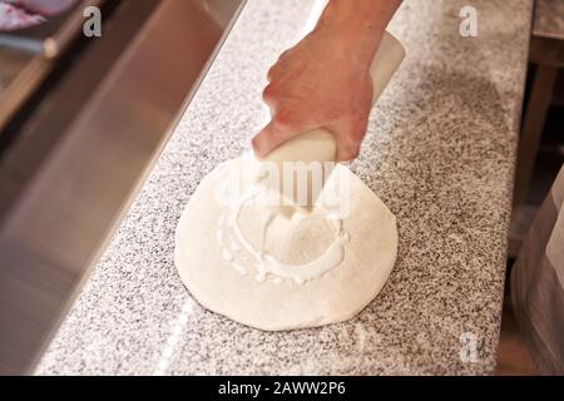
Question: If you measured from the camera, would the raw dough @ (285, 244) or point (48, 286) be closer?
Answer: point (48, 286)

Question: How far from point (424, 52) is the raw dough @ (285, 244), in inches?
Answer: 17

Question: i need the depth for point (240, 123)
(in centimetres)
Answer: 126

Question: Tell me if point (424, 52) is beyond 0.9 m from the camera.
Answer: Yep

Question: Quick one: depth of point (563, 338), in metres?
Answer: 1.29

